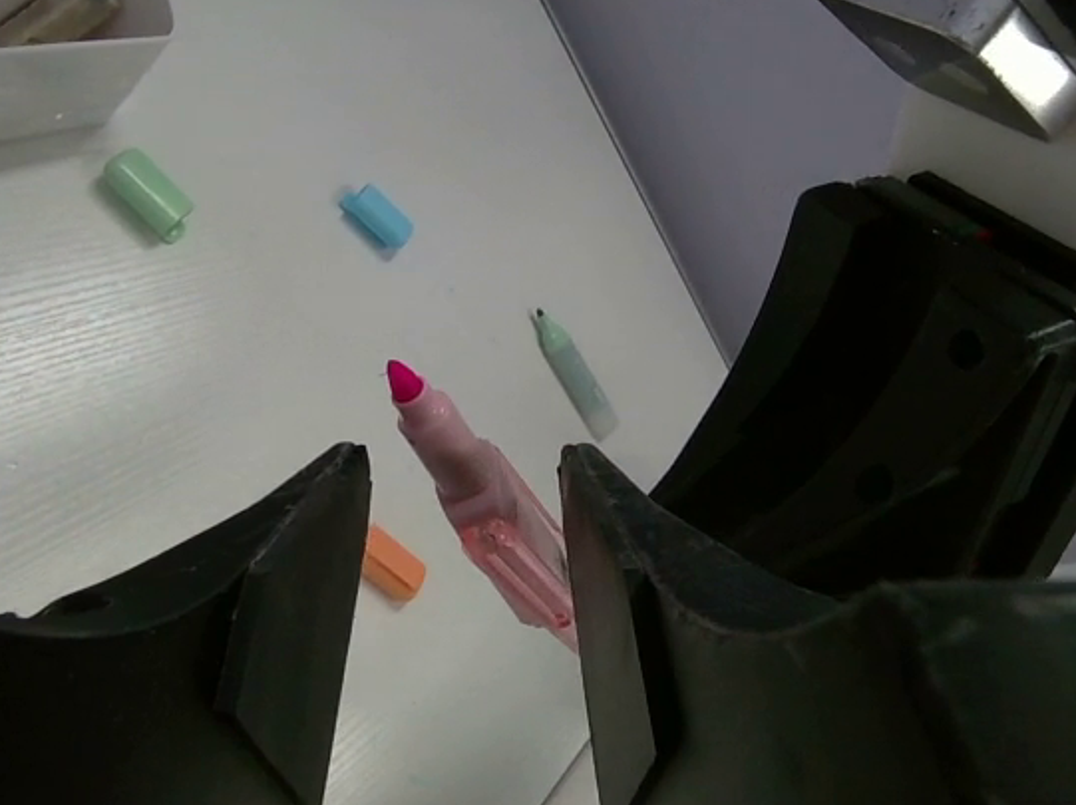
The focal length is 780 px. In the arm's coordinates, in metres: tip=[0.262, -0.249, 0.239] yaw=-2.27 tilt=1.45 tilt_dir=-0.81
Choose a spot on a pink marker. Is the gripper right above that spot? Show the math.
Pink marker: pixel (498, 517)
Going straight down, the gripper lands at: (462, 455)
Offset right in the picture ≈ 0.011 m
Offset up in the picture ≈ -0.009 m
Picture right, in the arm's axes = (cos(yaw), sin(yaw)) = (cos(-2.27), sin(-2.27)) = (-0.644, -0.765)
Picture up, in the arm's axes = (-sin(yaw), cos(yaw)) = (0.765, -0.644)
Move = offset right * picture right + offset up * picture up = 0.011 * (-0.644, -0.765) + (-0.009) * (0.765, -0.644) = (-0.014, -0.003) m
Goal = tip + move = (0.262, -0.249) + (-0.014, -0.003) = (0.248, -0.252) m
Distance to move = sqrt((-0.014)^2 + (-0.003)^2) = 0.014 m
Lined up (within 0.02 m)? 0.014 < 0.02, so yes
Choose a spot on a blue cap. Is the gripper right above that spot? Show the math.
Blue cap: pixel (370, 205)
Going straight down, the gripper lands at: (462, 455)
Offset right in the picture ≈ 0.095 m, ignoring height (the point only appears left of the landing spot because of the viewpoint)
Offset up in the picture ≈ 0.255 m
Picture right, in the arm's axes = (cos(yaw), sin(yaw)) = (cos(-2.27), sin(-2.27)) = (-0.644, -0.765)
Picture up, in the arm's axes = (-sin(yaw), cos(yaw)) = (0.765, -0.644)
Move = offset right * picture right + offset up * picture up = 0.095 * (-0.644, -0.765) + 0.255 * (0.765, -0.644) = (0.134, -0.237) m
Goal = tip + move = (0.262, -0.249) + (0.134, -0.237) = (0.396, -0.486) m
Distance to move = sqrt(0.134^2 + (-0.237)^2) = 0.272 m
Lined up (within 0.02 m)? 0.272 >= 0.02, so no
